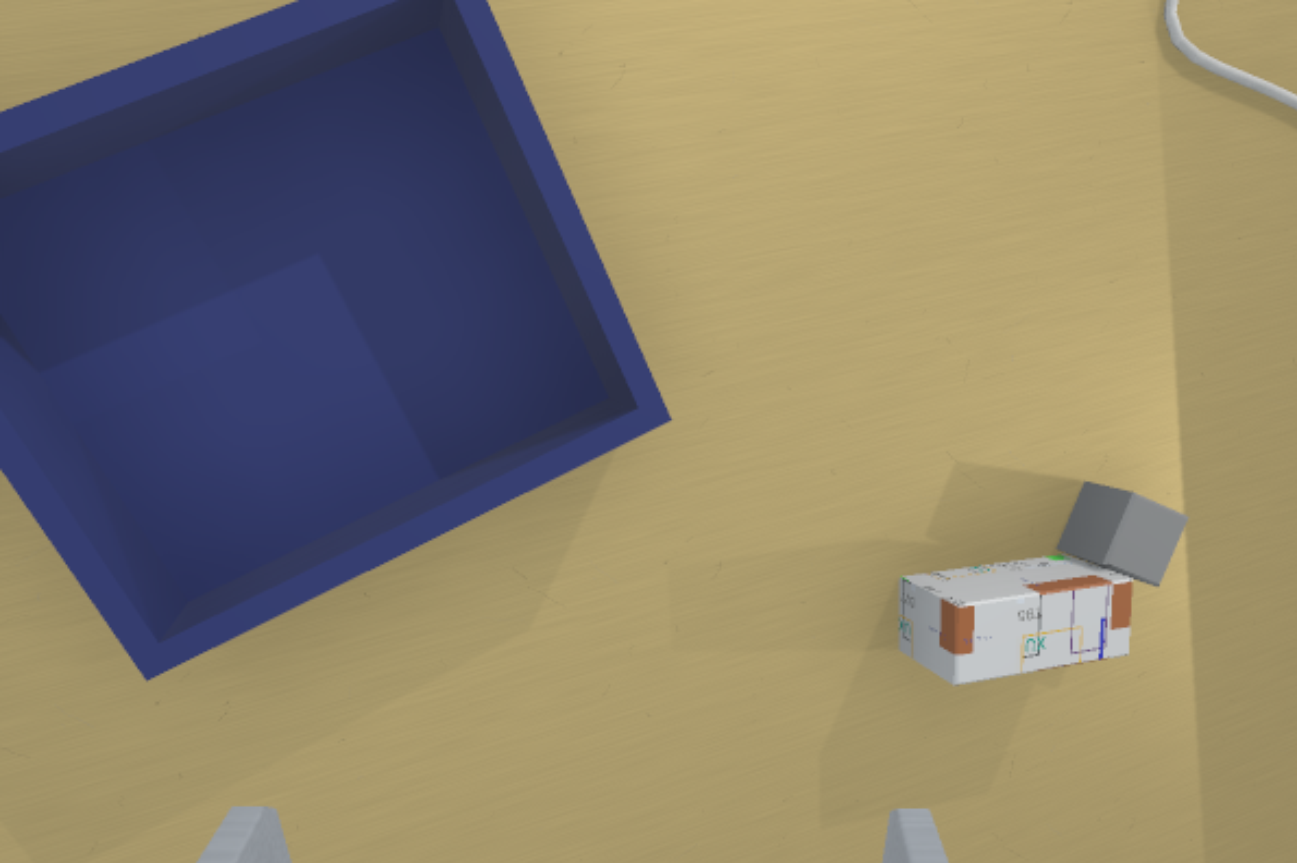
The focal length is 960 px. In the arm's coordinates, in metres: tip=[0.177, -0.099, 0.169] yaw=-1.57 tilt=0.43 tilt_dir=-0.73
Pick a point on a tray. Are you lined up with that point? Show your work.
Tray: pixel (295, 312)
Going straight down, the gripper lands at: (457, 504)
Error right in the image ≈ -0.041 m
Error up in the image ≈ 0.055 m
Image right, in the arm's axes = (cos(yaw), sin(yaw)) = (cos(-1.57), sin(-1.57)) = (0.001, -1.000)
Image up, in the arm's axes = (-sin(yaw), cos(yaw)) = (1.000, 0.001)
Move = error right × image right + error up × image up = -0.041 × (0.001, -1.000) + 0.055 × (1.000, 0.001) = (0.055, 0.041) m
Target = tip + move = (0.177, -0.099) + (0.055, 0.041) = (0.232, -0.058) m
Length of the move = √(0.055² + 0.041²) = 0.069 m
Lined up (within 0.02 m)? 0.069 ≥ 0.02, so no
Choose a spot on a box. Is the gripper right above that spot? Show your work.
Box: pixel (1014, 617)
Going straight down, the gripper lands at: (457, 504)
Error right in the image ≈ 0.172 m
Error up in the image ≈ -0.038 m
Image right, in the arm's axes = (cos(yaw), sin(yaw)) = (cos(-1.57), sin(-1.57)) = (0.001, -1.000)
Image up, in the arm's axes = (-sin(yaw), cos(yaw)) = (1.000, 0.001)
Move = error right × image right + error up × image up = 0.172 × (0.001, -1.000) + (-0.038) × (1.000, 0.001) = (-0.038, -0.172) m
Target = tip + move = (0.177, -0.099) + (-0.038, -0.172) = (0.139, -0.271) m
Length of the move = √((-0.038)² + (-0.172)²) = 0.176 m
Lined up (within 0.02 m)? 0.176 ≥ 0.02, so no
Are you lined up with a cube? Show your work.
Cube: pixel (1123, 532)
Going straight down, the gripper lands at: (457, 504)
Error right in the image ≈ 0.220 m
Error up in the image ≈ -0.014 m
Image right, in the arm's axes = (cos(yaw), sin(yaw)) = (cos(-1.57), sin(-1.57)) = (0.001, -1.000)
Image up, in the arm's axes = (-sin(yaw), cos(yaw)) = (1.000, 0.001)
Move = error right × image right + error up × image up = 0.220 × (0.001, -1.000) + (-0.014) × (1.000, 0.001) = (-0.014, -0.220) m
Target = tip + move = (0.177, -0.099) + (-0.014, -0.220) = (0.163, -0.319) m
Length of the move = √((-0.014)² + (-0.220)²) = 0.220 m
Lined up (within 0.02 m)? 0.220 ≥ 0.02, so no
